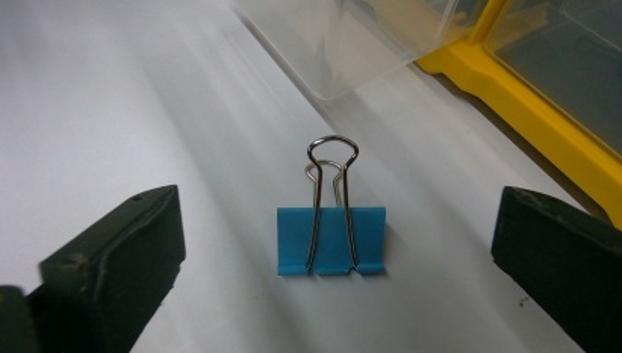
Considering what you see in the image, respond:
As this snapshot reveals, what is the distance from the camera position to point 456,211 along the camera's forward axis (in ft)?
0.492

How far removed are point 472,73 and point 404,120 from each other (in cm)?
4.1

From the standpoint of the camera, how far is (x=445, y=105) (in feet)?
0.605

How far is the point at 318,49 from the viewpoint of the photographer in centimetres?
12.8

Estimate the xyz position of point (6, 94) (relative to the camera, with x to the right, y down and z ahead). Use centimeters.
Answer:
(-16.1, -4.3, 17.3)

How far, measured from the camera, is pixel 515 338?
4.86 inches

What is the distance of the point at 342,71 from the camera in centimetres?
13.7

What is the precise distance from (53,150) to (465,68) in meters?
0.209

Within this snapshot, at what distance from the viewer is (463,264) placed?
0.137 m

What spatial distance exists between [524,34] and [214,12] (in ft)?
0.594

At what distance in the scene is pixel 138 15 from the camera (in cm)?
21.2

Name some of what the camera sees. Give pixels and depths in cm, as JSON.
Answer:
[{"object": "binder clip", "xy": [332, 240], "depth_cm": 12.9}]

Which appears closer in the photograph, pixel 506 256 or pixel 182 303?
pixel 506 256

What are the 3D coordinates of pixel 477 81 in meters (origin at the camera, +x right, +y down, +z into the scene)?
(0.086, -0.049, 0.169)

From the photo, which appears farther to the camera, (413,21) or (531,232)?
(413,21)

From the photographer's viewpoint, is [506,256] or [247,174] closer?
[506,256]

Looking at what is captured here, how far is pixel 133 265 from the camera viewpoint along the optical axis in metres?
0.066

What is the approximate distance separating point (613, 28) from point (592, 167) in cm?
5.5
